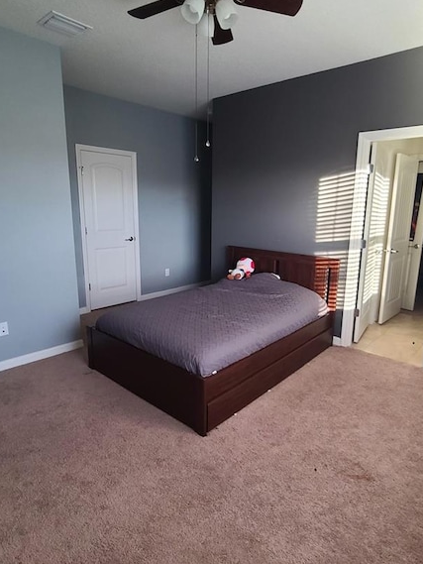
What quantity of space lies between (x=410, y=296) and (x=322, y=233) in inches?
79.0

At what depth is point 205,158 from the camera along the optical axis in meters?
5.44

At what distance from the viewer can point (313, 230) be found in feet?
11.7

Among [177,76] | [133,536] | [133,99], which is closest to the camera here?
[133,536]

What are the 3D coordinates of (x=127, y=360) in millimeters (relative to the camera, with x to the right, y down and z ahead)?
(-620, 577, 2600)

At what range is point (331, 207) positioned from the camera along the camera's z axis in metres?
3.40

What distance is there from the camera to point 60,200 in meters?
3.12

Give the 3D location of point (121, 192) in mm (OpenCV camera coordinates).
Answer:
(-1176, -1186, 4548)

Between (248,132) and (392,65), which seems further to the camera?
(248,132)

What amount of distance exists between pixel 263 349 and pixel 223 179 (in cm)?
254

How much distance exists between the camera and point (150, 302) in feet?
9.85

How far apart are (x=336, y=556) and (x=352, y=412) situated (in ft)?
3.60

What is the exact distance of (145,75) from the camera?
3.47 metres

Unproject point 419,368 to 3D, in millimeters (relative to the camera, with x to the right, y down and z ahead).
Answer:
(1862, 762, 3004)

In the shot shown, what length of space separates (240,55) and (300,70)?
0.70 m

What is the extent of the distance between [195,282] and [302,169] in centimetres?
286

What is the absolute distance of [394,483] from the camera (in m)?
1.79

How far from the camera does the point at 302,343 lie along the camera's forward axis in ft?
9.83

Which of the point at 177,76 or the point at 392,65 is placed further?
the point at 177,76

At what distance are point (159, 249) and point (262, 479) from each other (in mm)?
3813

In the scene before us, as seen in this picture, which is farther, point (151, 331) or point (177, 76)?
point (177, 76)

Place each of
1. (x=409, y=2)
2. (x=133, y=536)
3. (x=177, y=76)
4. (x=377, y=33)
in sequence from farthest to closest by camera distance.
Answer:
(x=177, y=76)
(x=377, y=33)
(x=409, y=2)
(x=133, y=536)

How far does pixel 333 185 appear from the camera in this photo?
3.35 m
